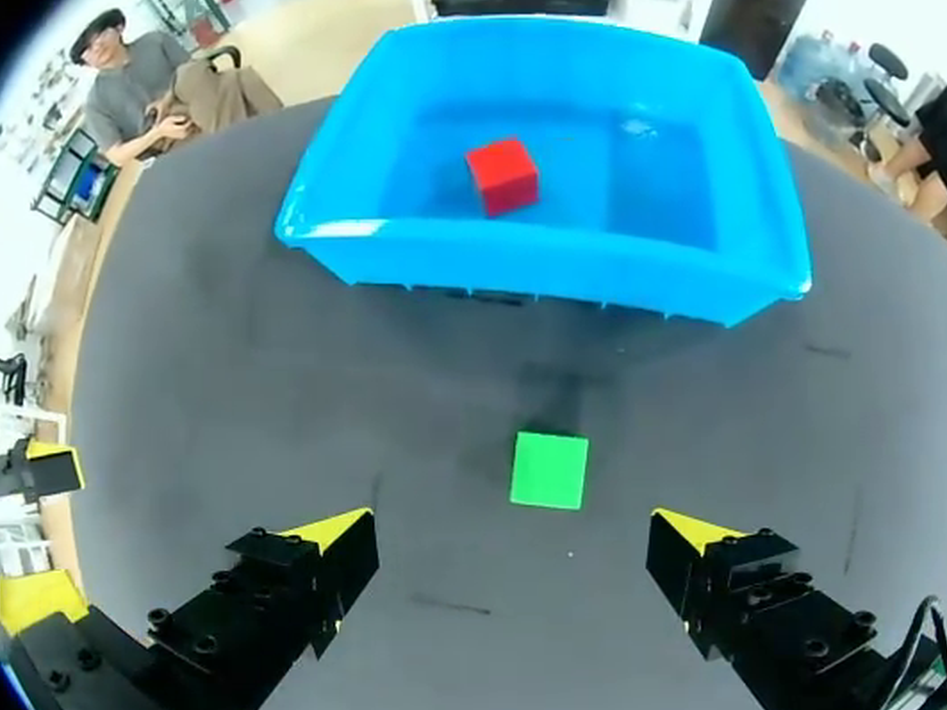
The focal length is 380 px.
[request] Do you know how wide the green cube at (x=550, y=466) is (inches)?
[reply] About 1.2 inches.
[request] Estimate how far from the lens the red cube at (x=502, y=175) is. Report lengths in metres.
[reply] Depth: 0.167 metres.
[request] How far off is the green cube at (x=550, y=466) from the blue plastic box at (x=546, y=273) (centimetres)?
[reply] About 8.1 centimetres.
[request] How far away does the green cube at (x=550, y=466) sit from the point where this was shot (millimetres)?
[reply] Depth: 151 millimetres.
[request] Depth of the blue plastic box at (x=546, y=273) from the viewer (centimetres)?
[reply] Estimated at 15.6 centimetres.
